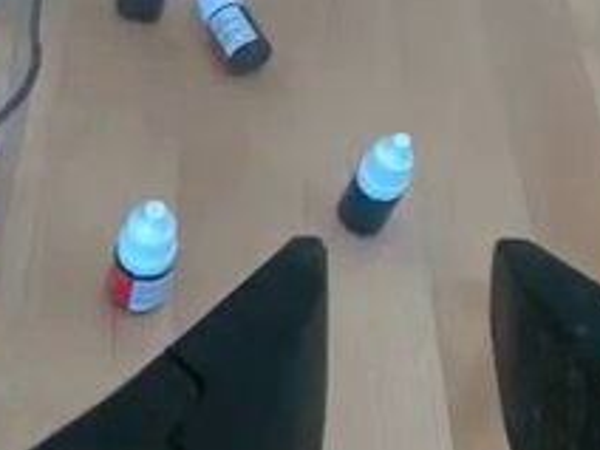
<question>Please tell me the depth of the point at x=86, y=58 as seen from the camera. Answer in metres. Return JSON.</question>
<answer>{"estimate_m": 0.357}</answer>
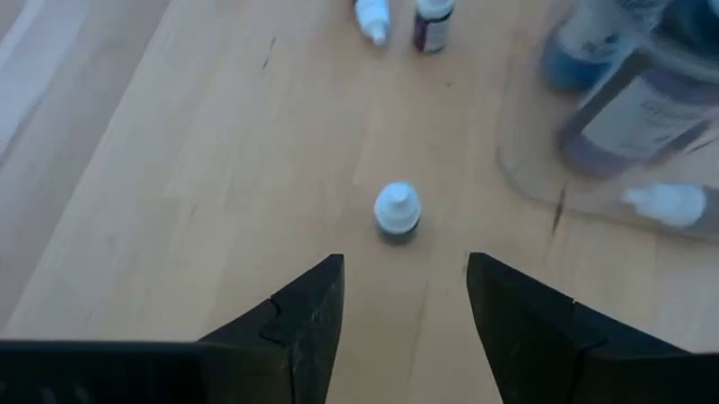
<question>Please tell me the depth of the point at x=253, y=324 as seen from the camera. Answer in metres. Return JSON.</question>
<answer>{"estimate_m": 0.064}</answer>
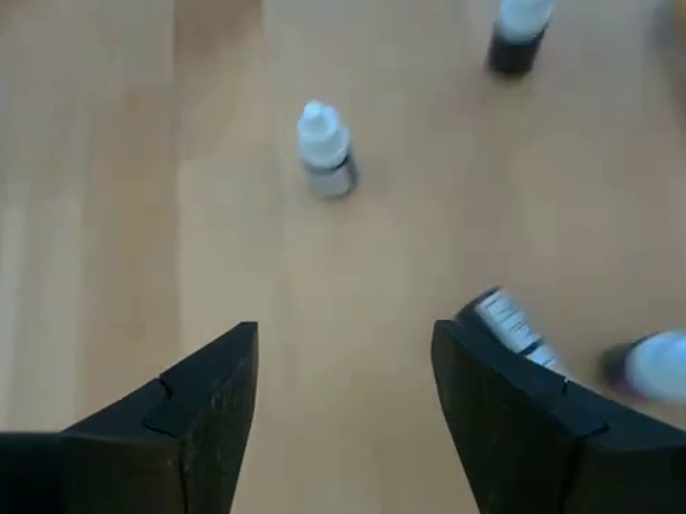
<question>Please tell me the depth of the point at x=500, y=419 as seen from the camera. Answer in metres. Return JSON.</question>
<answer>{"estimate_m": 0.076}</answer>
